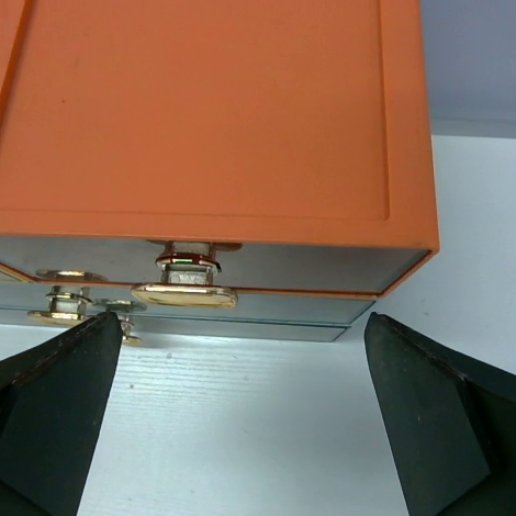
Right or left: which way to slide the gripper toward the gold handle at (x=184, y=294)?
left

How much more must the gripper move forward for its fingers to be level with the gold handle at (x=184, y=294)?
approximately 0.5 inches

